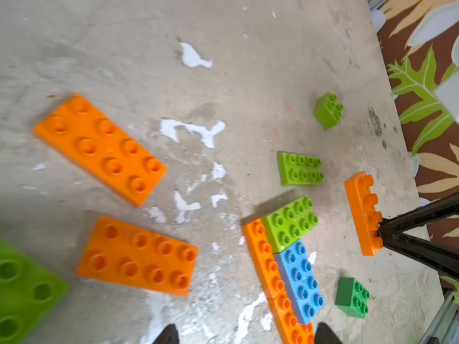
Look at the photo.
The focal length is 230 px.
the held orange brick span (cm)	6.7
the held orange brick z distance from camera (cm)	19.7
